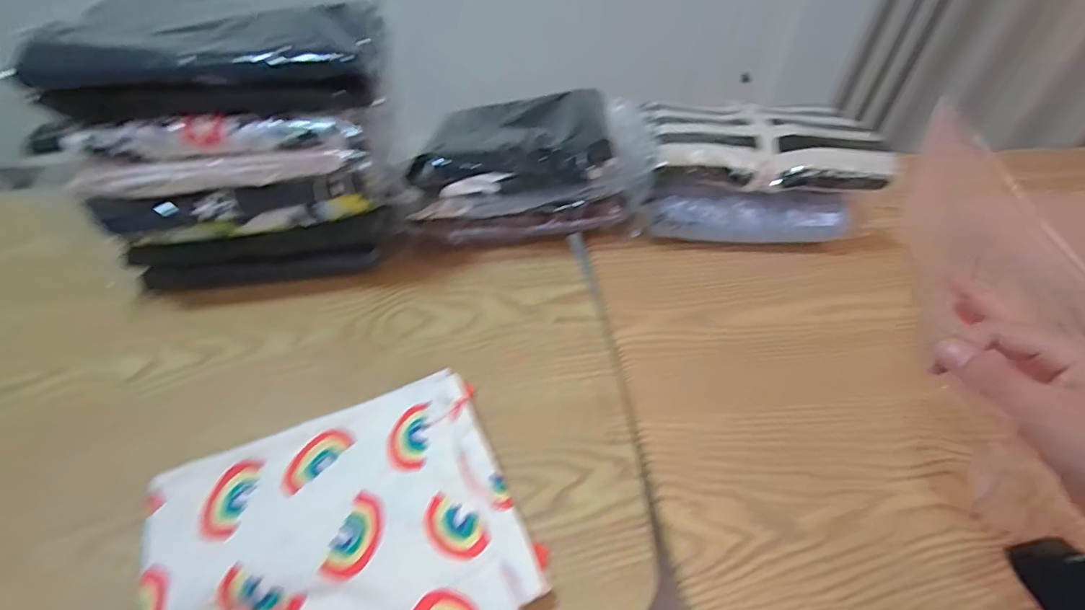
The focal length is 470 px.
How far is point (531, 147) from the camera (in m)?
0.500
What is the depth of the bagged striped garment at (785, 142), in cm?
52.3
